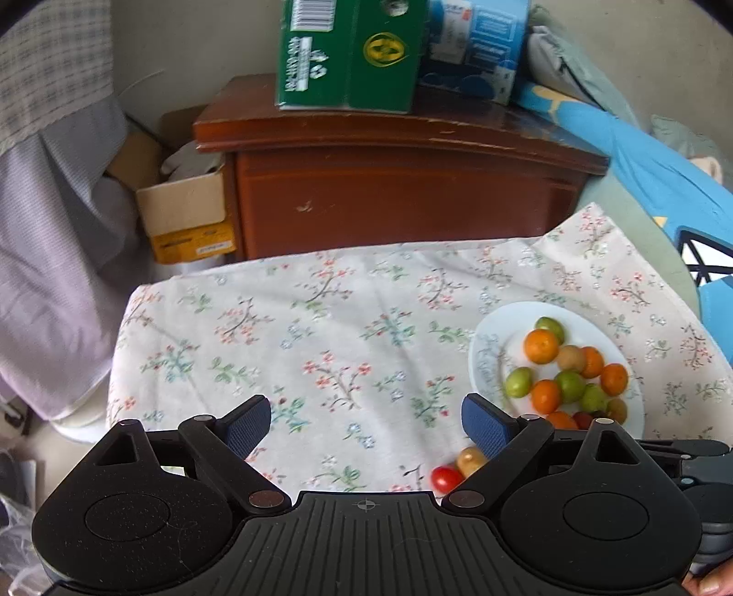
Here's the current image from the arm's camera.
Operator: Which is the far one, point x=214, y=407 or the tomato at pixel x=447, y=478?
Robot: It would be point x=214, y=407.
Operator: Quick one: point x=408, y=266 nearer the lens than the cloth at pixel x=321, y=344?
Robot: no
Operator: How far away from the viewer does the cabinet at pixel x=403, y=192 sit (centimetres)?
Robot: Estimated at 34.1 cm.
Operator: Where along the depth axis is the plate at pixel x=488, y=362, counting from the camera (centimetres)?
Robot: That's 29.1 cm.
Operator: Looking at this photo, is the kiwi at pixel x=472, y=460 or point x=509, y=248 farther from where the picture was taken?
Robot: Point x=509, y=248 is more distant.
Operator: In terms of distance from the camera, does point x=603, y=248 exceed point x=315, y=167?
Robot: yes
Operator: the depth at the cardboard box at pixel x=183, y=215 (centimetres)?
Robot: 40.3 cm, roughly.
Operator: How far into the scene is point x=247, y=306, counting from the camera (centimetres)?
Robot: Approximately 32.0 cm.
